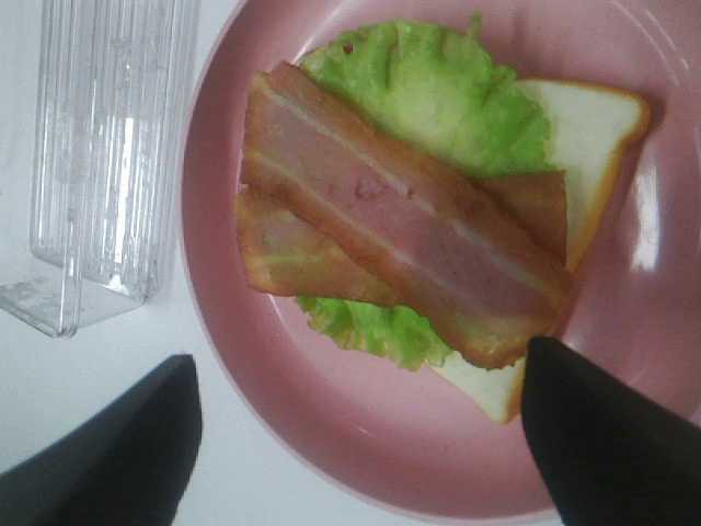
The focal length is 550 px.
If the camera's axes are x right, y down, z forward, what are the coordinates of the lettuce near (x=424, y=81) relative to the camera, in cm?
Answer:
[2.4, -5.2, 17.7]
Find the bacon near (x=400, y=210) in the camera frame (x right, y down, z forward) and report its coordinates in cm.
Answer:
[1.6, -1.0, 17.8]
